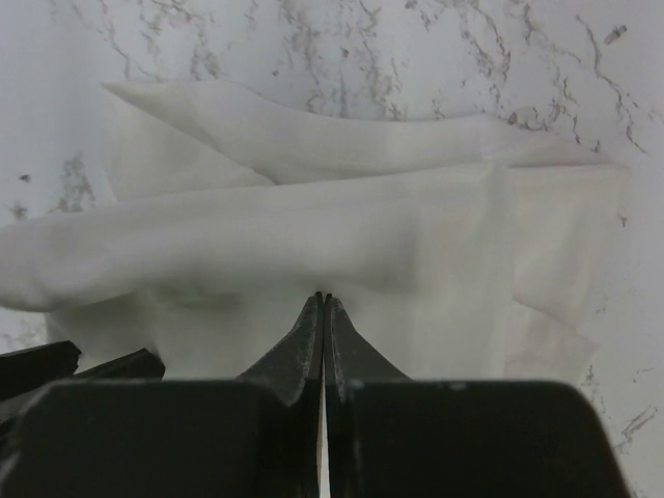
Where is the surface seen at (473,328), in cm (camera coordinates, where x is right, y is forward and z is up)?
(5.8, 16.4, -3.2)

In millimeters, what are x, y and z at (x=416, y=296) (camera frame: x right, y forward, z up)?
(34, 158, -18)

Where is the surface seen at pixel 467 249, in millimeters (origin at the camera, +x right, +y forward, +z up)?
(54, 159, 0)

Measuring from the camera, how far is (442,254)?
157mm

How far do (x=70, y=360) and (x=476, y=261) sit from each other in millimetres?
169

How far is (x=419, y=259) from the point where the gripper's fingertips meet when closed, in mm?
40

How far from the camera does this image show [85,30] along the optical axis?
0.223 metres

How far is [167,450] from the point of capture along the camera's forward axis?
0.031 m

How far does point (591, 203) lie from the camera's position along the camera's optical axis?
0.180 meters

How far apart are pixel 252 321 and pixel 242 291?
0.014 metres

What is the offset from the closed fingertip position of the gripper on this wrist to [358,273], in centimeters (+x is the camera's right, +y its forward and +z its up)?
(1.2, 0.3, 1.2)

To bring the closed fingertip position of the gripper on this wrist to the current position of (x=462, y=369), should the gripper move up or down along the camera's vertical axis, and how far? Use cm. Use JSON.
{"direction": "down", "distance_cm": 3.0}

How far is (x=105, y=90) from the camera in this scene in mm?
221

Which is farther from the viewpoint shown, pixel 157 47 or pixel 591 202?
pixel 157 47

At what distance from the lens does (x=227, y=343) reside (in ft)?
0.515

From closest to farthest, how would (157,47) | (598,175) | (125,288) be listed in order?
1. (125,288)
2. (598,175)
3. (157,47)

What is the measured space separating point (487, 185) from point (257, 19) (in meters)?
0.144

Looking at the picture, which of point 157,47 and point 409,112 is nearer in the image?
point 409,112

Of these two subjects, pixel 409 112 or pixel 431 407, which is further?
pixel 409 112

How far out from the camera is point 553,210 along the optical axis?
0.179m

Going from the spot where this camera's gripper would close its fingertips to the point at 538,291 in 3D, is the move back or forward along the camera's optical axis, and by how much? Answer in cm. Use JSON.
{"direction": "forward", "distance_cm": 3.3}

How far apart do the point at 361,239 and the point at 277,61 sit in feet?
0.375

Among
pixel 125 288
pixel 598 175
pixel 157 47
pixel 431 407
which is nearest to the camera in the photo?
pixel 431 407

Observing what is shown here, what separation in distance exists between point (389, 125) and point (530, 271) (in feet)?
0.307

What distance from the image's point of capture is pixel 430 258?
0.156 meters

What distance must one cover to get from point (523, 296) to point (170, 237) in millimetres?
152

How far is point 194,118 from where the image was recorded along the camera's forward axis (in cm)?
20.2
